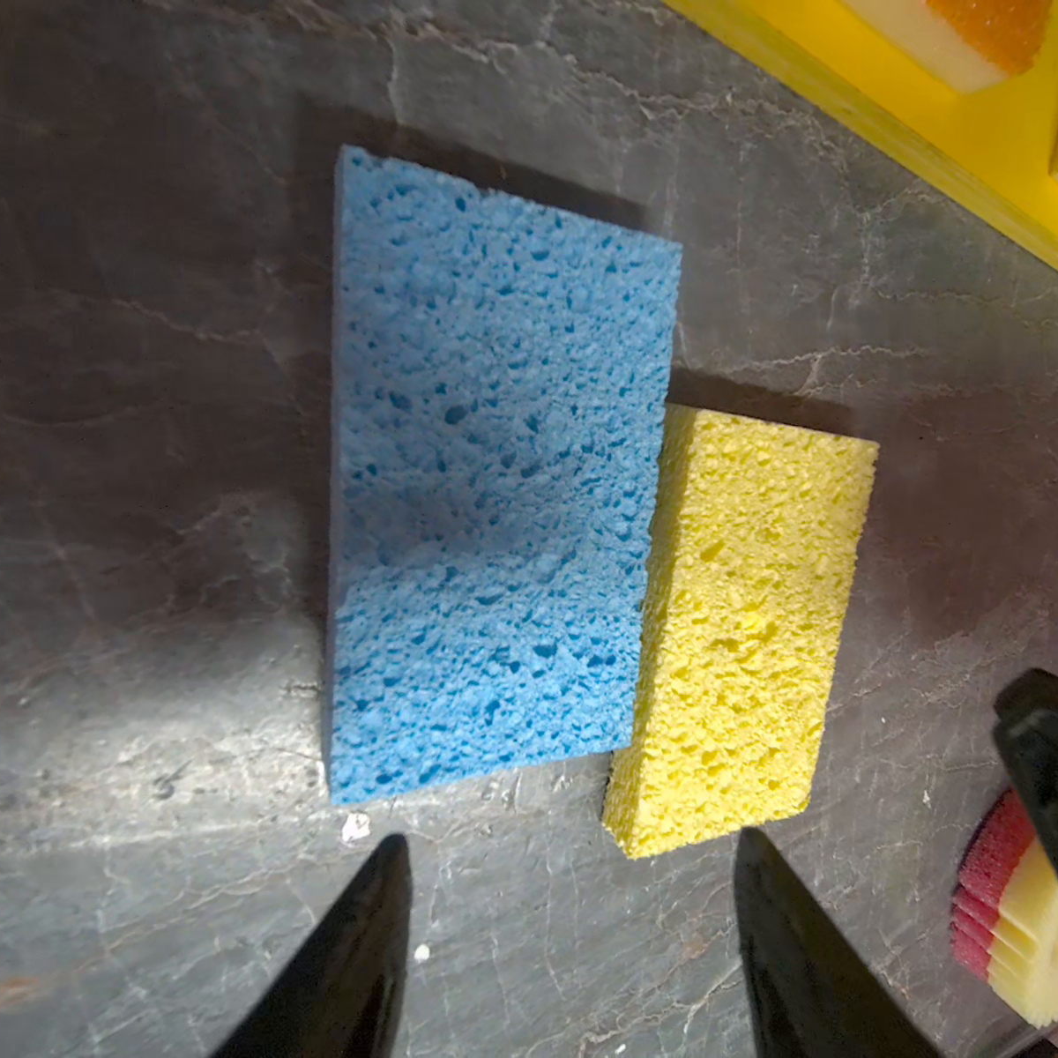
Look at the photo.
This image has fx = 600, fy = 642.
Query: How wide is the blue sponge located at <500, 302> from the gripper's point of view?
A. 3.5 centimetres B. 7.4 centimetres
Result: B
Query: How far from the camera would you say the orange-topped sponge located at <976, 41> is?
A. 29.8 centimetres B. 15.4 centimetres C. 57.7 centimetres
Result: B
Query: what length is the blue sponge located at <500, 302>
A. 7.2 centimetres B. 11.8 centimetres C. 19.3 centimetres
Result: B
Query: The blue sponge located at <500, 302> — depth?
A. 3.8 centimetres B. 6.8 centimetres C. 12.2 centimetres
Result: C
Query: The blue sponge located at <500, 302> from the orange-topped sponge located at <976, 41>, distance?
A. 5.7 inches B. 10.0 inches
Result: A
